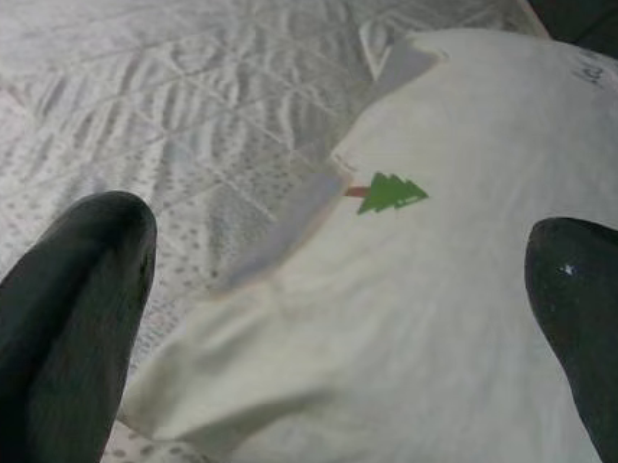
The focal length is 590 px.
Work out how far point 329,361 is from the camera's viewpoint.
Roughly 34.2 cm.
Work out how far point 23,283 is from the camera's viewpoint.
Roughly 7.1 cm.
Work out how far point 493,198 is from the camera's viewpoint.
Roughly 39.7 cm.
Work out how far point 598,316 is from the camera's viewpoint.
Roughly 8.2 cm.
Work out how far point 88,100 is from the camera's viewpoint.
Roughly 68.8 cm.
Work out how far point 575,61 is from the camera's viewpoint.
Roughly 56.1 cm.
